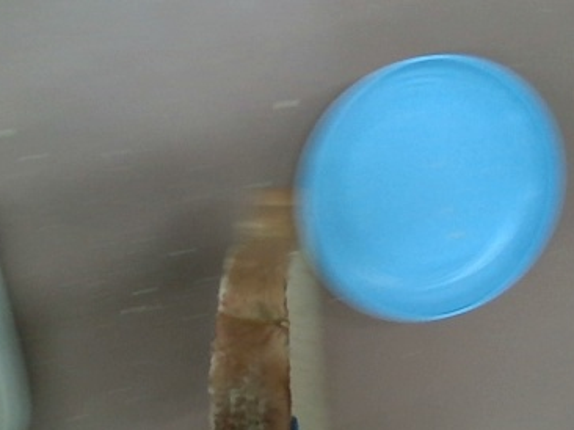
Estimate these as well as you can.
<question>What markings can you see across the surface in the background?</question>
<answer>Short, pale streaks are scattered across it, blurred by motion.</answer>
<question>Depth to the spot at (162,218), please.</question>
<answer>44cm</answer>
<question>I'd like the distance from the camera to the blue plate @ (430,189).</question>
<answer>46cm</answer>
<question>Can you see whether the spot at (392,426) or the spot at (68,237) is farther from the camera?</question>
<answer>the spot at (392,426)</answer>
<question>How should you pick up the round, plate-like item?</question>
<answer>Grip it gently by its rim and keep it level as you lift it.</answer>
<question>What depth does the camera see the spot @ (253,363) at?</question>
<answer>13cm</answer>
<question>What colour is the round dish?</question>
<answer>The round dish is bright light blue.</answer>
